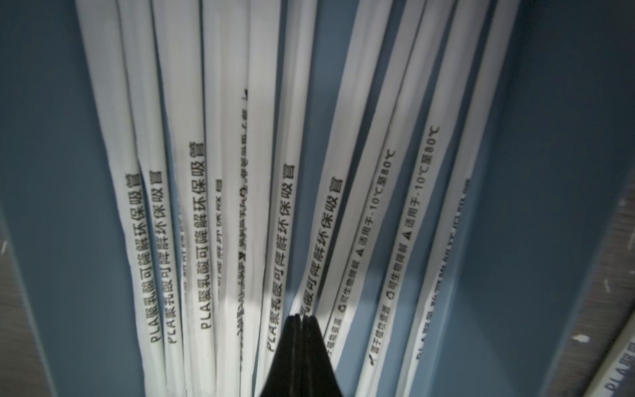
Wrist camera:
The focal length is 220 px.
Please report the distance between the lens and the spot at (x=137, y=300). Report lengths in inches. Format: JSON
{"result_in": 4.1}
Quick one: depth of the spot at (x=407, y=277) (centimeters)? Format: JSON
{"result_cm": 10.3}
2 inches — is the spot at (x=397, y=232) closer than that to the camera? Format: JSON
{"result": false}
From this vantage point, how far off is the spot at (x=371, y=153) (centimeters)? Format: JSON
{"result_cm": 8.7}
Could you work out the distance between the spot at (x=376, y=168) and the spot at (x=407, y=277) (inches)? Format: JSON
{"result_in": 2.0}
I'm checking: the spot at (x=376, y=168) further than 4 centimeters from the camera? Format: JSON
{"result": true}
